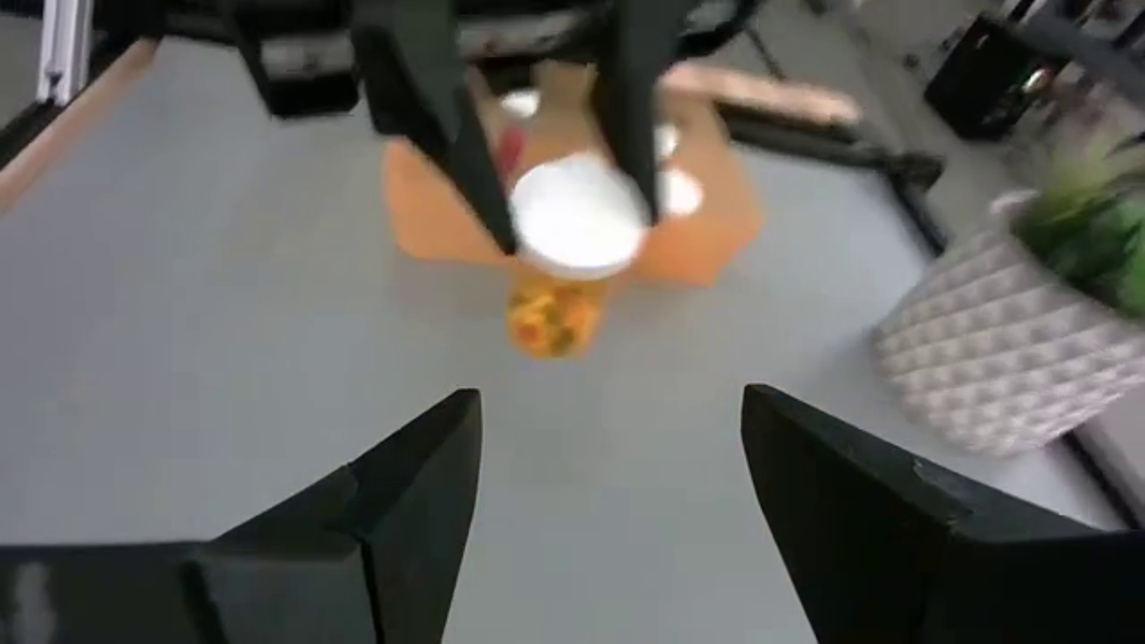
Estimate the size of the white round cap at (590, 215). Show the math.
Actual size ≈ 4.3 cm
Opposite edges: (515, 230), (643, 205)
Size in the image = √((643 - 515)² + (230 - 205)²) = 130 px
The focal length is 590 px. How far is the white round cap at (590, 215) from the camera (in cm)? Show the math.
Distance from the camera = focal length × actual size / size in the image = 590 × 4.3 / 130 = 19.5 cm
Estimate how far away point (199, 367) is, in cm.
29.7
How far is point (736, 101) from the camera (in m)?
0.631
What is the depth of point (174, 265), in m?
0.337
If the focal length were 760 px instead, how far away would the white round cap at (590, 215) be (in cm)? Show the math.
Distance from the camera = focal length × actual size / size in the image = 760 × 4.3 / 130 = 25.1 cm
